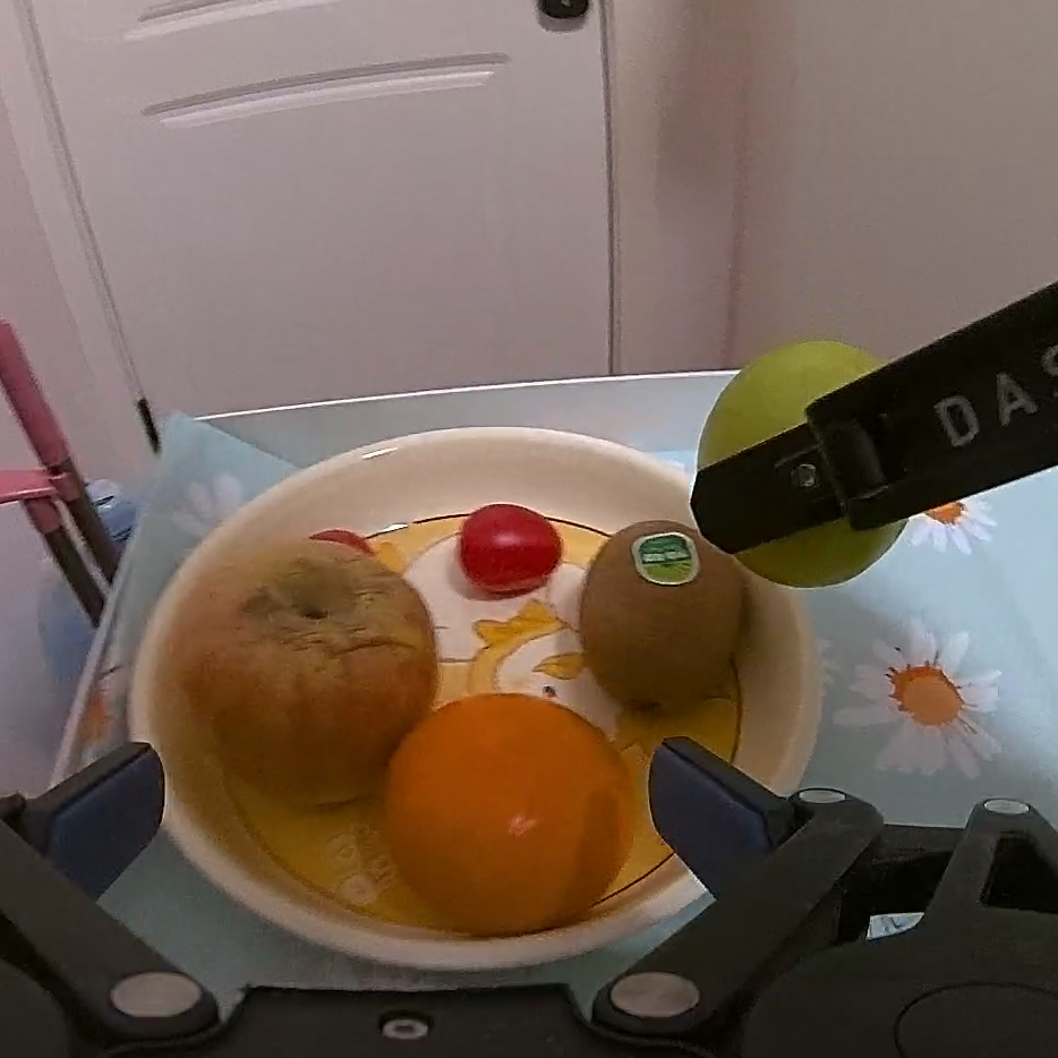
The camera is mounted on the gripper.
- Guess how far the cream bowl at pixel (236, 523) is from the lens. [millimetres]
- 292 millimetres
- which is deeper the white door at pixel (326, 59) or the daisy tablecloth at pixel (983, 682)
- the white door
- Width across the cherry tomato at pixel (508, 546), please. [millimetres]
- 36 millimetres
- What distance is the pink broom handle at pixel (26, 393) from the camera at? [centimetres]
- 42.8 centimetres
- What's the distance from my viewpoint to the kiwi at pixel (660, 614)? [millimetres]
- 230 millimetres
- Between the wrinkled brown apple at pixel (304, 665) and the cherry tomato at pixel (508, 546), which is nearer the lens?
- the wrinkled brown apple
